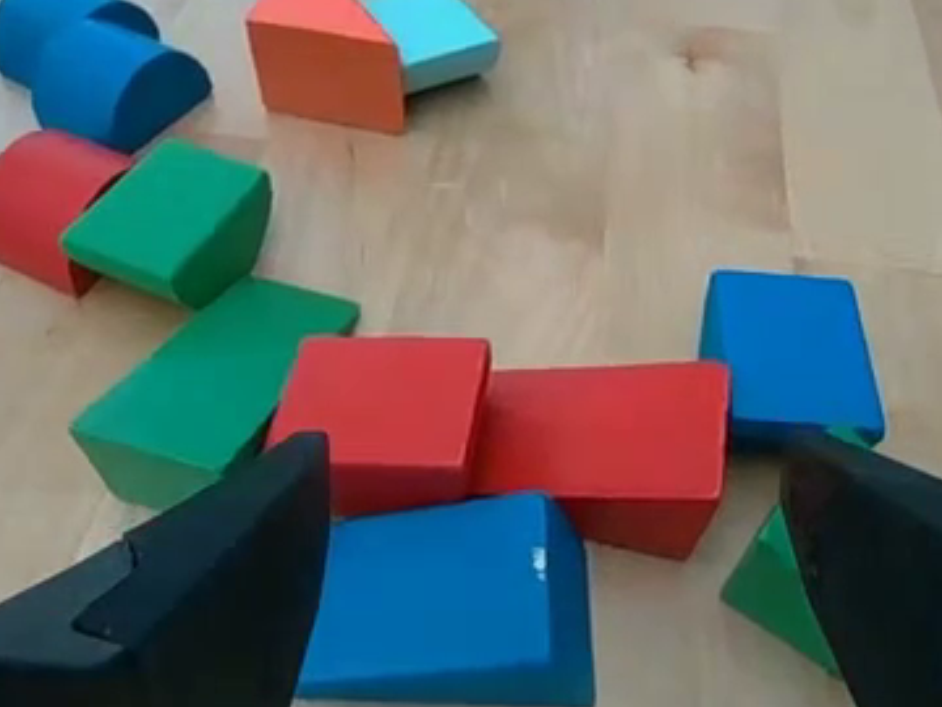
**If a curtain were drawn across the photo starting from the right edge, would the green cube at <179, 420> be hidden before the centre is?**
no

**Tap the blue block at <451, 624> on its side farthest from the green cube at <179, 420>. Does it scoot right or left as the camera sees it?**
left

